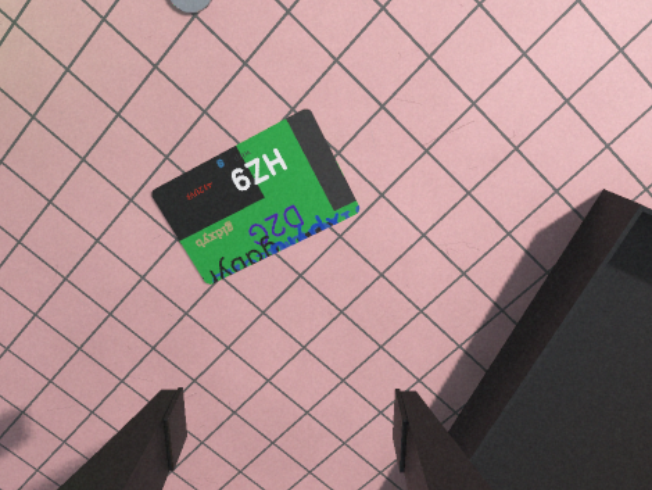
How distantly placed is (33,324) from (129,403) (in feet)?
0.215

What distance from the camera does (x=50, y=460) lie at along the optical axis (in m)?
0.289

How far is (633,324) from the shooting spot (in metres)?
0.246

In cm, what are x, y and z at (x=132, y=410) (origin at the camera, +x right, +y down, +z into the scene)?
(-10.7, 9.1, 27.6)

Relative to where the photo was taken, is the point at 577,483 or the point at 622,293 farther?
the point at 577,483

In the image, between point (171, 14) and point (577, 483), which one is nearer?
point (171, 14)

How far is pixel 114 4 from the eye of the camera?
0.212 meters

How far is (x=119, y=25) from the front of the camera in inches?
8.45

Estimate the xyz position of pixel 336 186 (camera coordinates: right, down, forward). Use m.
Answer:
(0.005, -0.027, 0.232)

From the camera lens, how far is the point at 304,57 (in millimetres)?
216

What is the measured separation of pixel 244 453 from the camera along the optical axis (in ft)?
0.927

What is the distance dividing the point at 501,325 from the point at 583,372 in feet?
0.161

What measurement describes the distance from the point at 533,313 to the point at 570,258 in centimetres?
3.1

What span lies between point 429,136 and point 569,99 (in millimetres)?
62

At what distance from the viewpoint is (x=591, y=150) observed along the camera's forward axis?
224 mm

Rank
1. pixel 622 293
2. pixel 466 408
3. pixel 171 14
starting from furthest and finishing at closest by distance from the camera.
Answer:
1. pixel 466 408
2. pixel 622 293
3. pixel 171 14

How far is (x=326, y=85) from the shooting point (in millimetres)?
219
